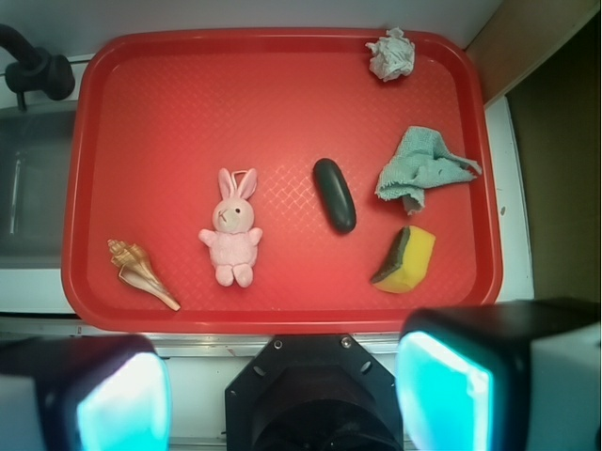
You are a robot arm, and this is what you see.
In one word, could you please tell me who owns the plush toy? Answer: Unknown
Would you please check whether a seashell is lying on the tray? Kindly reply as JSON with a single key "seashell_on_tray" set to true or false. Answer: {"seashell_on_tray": true}
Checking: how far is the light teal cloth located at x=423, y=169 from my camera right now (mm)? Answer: About 266 mm.
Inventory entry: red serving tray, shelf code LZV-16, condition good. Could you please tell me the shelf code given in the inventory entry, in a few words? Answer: Shelf code LZV-16
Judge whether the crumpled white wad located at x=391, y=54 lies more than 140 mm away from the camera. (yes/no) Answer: Yes.
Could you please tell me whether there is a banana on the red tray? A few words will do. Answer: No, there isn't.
